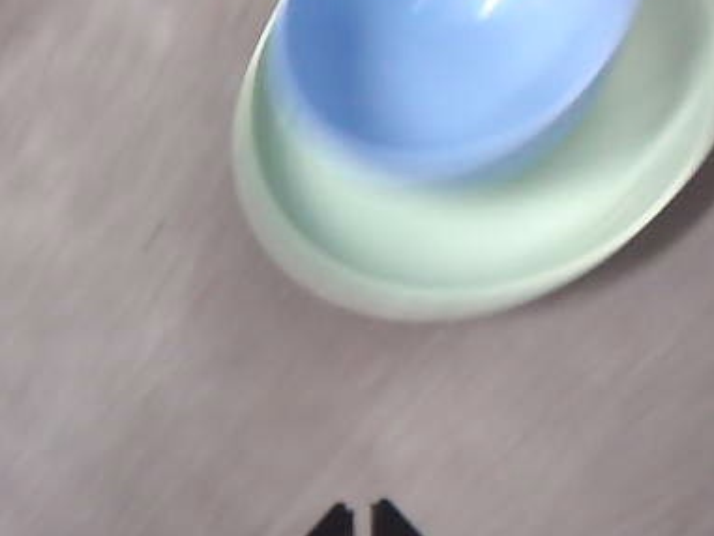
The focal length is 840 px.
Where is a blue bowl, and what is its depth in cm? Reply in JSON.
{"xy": [465, 21], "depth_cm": 36.7}
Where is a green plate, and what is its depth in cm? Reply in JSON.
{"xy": [493, 225], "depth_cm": 33.6}
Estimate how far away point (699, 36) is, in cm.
32.4
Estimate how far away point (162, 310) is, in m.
0.380
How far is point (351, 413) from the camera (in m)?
0.335
